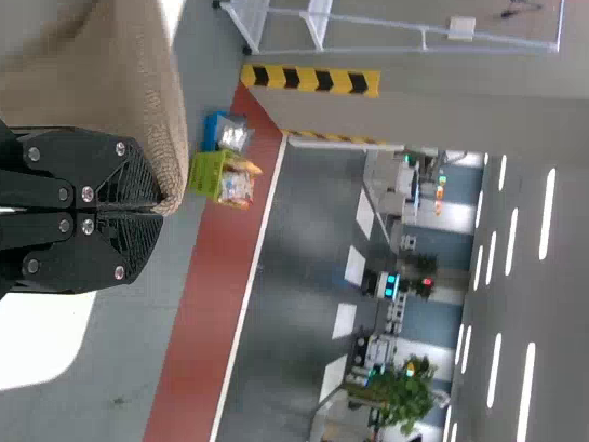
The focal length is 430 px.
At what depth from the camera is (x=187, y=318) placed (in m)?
2.351

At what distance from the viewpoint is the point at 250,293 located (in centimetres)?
314.3

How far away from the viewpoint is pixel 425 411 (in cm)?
862.9

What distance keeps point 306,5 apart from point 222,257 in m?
1.565

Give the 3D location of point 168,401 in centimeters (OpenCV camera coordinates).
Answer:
(-67.3, 96.4, 230.2)

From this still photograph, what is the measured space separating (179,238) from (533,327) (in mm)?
5459

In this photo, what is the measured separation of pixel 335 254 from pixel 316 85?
3620 mm

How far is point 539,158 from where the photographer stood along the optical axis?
2575mm

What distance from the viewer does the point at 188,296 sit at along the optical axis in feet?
7.631

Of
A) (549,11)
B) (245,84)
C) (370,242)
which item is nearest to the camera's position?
(549,11)

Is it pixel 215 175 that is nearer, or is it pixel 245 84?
pixel 215 175

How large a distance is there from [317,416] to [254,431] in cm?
271.9

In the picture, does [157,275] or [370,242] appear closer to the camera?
[157,275]

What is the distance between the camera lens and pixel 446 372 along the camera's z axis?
41.962 feet

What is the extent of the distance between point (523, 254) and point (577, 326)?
3.066m

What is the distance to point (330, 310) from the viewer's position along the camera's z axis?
598.9cm

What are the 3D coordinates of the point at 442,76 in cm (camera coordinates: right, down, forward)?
(74.0, -72.7, 208.6)

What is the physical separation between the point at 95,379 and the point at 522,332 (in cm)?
622.6

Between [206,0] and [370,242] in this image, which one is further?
[370,242]

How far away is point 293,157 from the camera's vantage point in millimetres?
3526

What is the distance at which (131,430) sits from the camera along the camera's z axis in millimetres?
2029

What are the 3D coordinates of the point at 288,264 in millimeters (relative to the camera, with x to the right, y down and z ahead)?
(-58, 390, 3880)

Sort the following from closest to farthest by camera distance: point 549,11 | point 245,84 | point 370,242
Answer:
1. point 549,11
2. point 245,84
3. point 370,242
